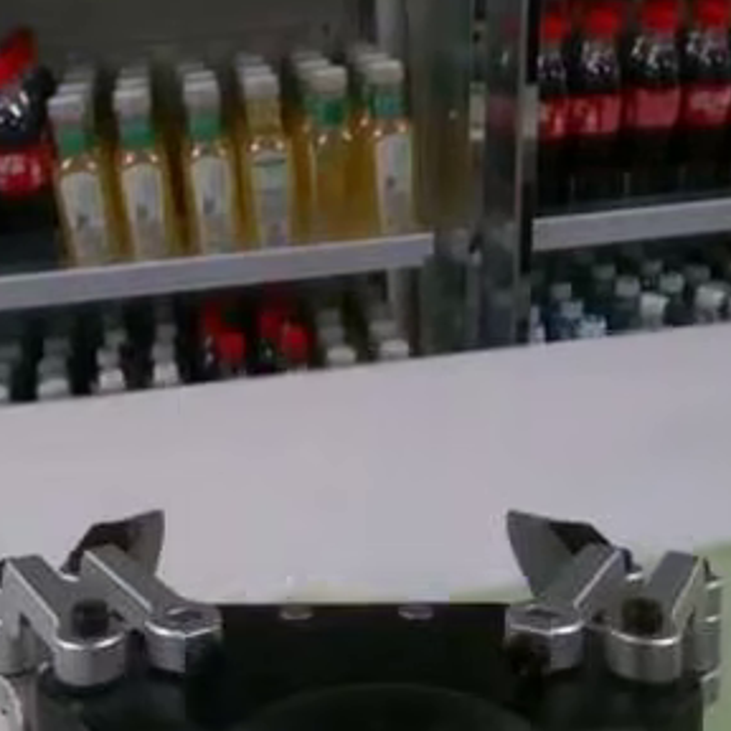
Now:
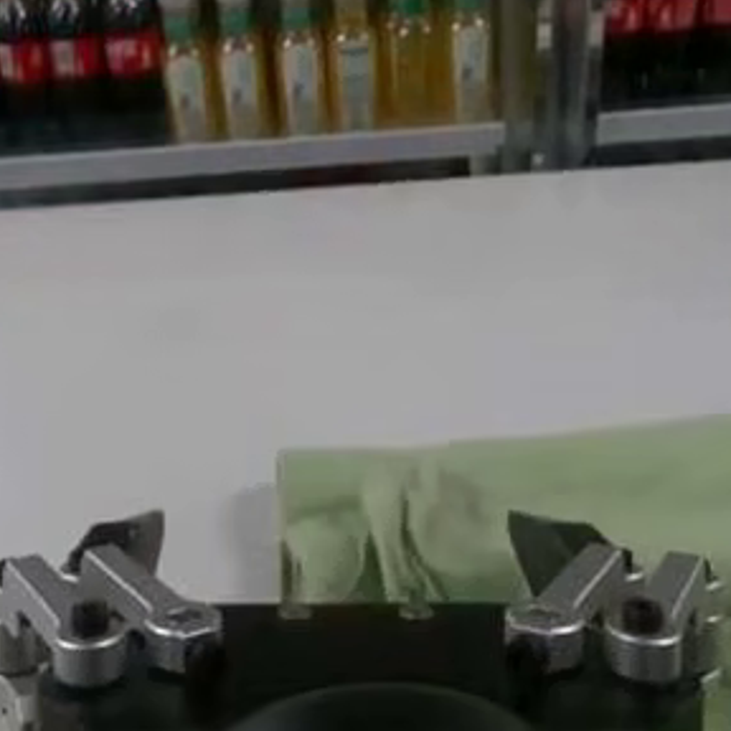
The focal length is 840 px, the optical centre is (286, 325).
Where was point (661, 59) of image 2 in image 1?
[587, 163]
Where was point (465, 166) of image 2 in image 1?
[388, 278]
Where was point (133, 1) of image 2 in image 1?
[18, 109]
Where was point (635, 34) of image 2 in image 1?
[563, 138]
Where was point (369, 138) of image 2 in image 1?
[289, 254]
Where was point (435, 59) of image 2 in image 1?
[356, 169]
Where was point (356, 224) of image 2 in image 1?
[323, 441]
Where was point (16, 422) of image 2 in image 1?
out of view
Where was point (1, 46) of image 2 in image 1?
out of view
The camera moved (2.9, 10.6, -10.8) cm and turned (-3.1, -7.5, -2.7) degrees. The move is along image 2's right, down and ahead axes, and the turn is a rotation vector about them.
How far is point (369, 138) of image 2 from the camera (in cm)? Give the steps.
Same point in image 1: (289, 254)
Lens distortion: small
With the camera's turn undone = (289, 254) rotated by (3.1, 7.5, 2.7) degrees = (404, 210)
Parallax in y = 210 - 138 = 72 px
Pixels from centre = 210 - 325 = -115 px
Depth = (focal length × move down - pixels from centre × move ahead) / parallax = (840 × 10.6 - (-115) × (-10.8)) / 72 = (8904 - 1242) / 72 = 7662 / 72 = 106.4 cm
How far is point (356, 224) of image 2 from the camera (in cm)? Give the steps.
Same point in image 1: (323, 441)
Lens distortion: small
With the camera's turn undone = (323, 441) rotated by (3.1, 7.5, 2.7) degrees = (429, 400)
Parallax in y = 400 - 224 = 176 px
Pixels from centre = 400 - 325 = 75 px
Depth = (focal length × move down - pixels from centre × move ahead) / parallax = (840 × 10.6 - 75 × (-10.8)) / 176 = (8904 - (-810)) / 176 = 9714 / 176 = 55.2 cm
